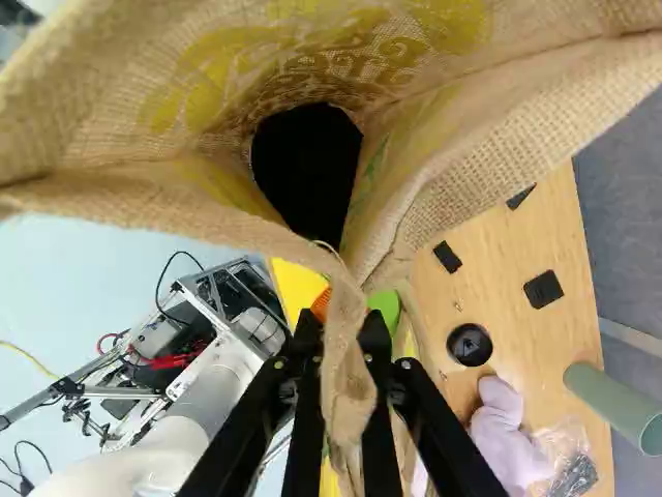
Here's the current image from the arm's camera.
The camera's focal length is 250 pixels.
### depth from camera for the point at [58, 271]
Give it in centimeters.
Maybe 115.0 centimeters.

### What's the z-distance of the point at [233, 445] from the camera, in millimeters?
It's roughly 89 millimeters from the lens.

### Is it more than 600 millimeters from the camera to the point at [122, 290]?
Yes

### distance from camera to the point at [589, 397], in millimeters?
Close to 467 millimeters.

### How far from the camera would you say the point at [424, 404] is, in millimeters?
The depth is 104 millimeters.

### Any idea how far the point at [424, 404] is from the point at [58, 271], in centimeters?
Just about 174.4 centimeters.

